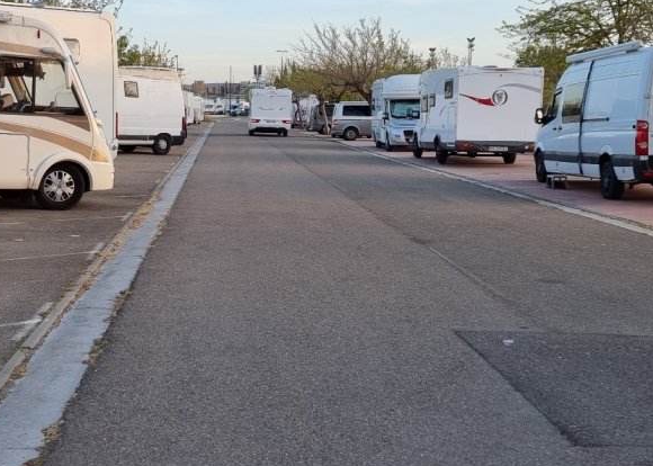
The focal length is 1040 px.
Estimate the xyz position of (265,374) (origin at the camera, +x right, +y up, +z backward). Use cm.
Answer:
(-35, -80, -588)

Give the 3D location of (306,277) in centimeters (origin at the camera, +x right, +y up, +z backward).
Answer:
(-18, -40, -935)

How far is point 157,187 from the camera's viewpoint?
788 inches

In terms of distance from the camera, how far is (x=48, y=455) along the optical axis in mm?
4491

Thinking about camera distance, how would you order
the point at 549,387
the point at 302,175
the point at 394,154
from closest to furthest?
the point at 549,387 → the point at 302,175 → the point at 394,154

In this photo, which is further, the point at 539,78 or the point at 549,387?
the point at 539,78

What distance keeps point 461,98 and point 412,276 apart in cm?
2012

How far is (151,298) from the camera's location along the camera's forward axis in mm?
8117

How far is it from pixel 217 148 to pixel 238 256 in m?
29.5

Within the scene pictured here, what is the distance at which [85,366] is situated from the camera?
5991 millimetres

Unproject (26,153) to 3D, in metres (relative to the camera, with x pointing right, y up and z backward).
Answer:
(-4.21, 1.11, -14.43)

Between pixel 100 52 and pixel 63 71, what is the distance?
3.79 metres

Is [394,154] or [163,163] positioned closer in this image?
[163,163]

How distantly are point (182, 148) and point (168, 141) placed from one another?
209 inches

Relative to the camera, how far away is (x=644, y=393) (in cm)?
569

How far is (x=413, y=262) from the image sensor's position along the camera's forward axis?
10438 millimetres

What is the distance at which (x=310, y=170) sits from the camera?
26255 mm

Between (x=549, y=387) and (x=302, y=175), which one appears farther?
(x=302, y=175)

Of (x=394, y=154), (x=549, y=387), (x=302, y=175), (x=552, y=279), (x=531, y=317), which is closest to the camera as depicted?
(x=549, y=387)

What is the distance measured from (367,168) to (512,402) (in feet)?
75.1

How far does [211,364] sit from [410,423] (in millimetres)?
1519

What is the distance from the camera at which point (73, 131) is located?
14799 mm

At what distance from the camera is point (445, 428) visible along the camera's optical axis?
16.3 feet
